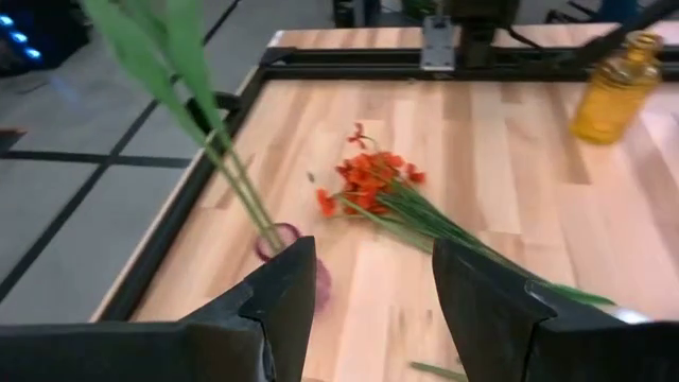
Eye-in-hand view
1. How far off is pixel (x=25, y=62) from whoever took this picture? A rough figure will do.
approx. 2.7m
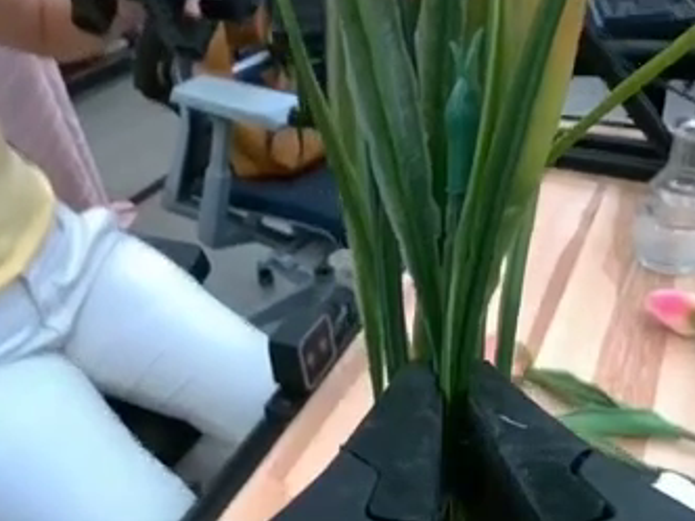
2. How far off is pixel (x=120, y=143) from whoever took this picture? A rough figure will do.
approx. 2.8m
